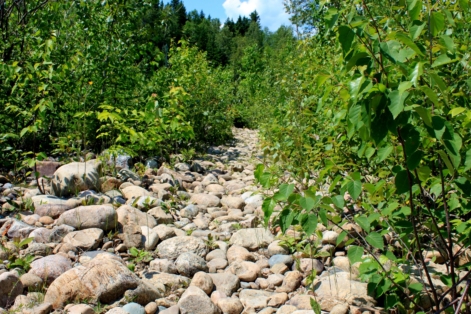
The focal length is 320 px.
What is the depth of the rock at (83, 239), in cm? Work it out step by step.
Edge pixels: (62, 241), (103, 235)
Physical span ≈ 34.6 cm
Span in the image = sqrt((103 - 62)^2 + (241 - 235)^2) = 41 px
Depth = focal length * physical span / span in the image = 320 * 34.6 / 41 = 270.0 cm
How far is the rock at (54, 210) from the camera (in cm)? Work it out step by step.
Edge pixels: (37, 206), (70, 209)
Physical span ≈ 32.0 cm
Span in the image = sqrt((70 - 37)^2 + (209 - 206)^2) = 33 px
Depth = focal length * physical span / span in the image = 320 * 32.0 / 33 = 310.3 cm
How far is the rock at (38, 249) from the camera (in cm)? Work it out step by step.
Edge pixels: (25, 249), (51, 250)
Physical span ≈ 20.2 cm
Span in the image = sqrt((51 - 25)^2 + (250 - 249)^2) = 26 px
Depth = focal length * physical span / span in the image = 320 * 20.2 / 26 = 248.6 cm
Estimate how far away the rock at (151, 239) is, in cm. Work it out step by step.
Edge pixels: (146, 226), (146, 249)
Physical span ≈ 21.0 cm
Span in the image = 249 - 226 = 23 px
Depth = focal length * physical span / span in the image = 320 * 21.0 / 23 = 292.2 cm
